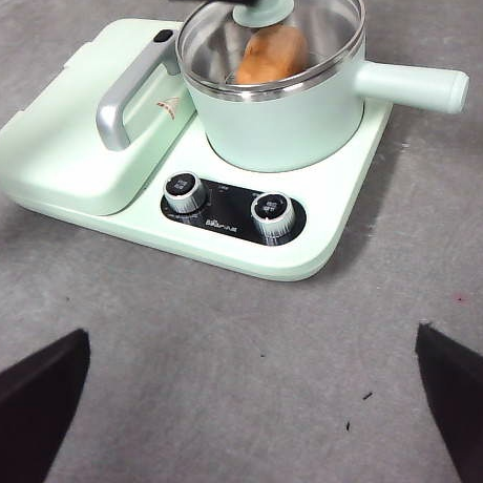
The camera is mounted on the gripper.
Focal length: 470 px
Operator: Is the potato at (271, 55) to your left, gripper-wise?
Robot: No
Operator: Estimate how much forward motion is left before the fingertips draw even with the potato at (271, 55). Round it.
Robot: 30 cm
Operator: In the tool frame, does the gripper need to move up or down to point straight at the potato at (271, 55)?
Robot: Up
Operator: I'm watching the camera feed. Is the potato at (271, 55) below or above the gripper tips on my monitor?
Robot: Above
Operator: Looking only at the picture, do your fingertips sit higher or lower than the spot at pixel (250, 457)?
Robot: Higher
